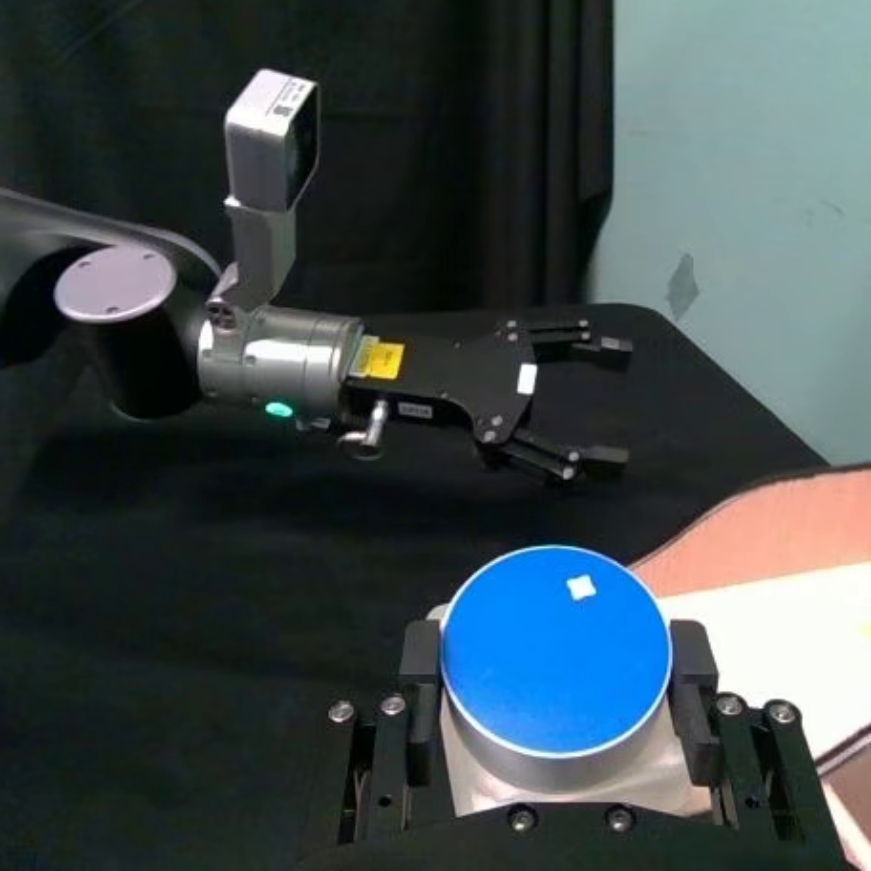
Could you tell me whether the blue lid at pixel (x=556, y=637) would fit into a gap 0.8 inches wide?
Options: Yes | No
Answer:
No
